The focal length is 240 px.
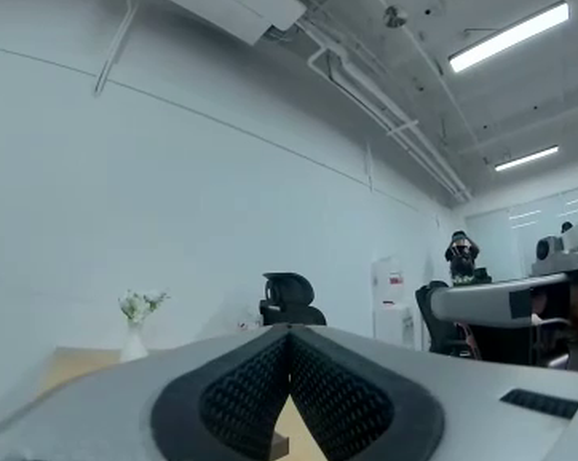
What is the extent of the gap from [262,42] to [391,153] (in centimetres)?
235.2

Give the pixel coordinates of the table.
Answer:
(79, 367)

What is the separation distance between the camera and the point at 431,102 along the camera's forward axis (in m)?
3.231

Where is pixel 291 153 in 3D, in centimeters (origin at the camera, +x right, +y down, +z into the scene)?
(2.1, -62.7, 189.5)

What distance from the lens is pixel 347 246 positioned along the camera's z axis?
2157 millimetres

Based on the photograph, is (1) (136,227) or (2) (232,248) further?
(2) (232,248)

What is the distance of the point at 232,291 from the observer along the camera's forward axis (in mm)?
1372

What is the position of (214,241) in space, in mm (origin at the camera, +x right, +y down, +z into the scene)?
(-426, 68, 1350)

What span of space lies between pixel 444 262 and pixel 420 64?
3.398 meters

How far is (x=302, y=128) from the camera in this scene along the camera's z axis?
2061 mm

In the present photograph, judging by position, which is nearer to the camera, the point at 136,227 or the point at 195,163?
the point at 136,227

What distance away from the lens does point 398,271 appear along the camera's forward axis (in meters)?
2.169

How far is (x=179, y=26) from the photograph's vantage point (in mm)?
1366

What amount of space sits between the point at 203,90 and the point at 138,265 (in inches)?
48.27

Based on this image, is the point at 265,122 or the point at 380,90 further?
the point at 380,90

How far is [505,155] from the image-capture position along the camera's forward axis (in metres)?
3.777

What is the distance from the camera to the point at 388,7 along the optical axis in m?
1.245

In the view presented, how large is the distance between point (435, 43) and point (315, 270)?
9.657 feet
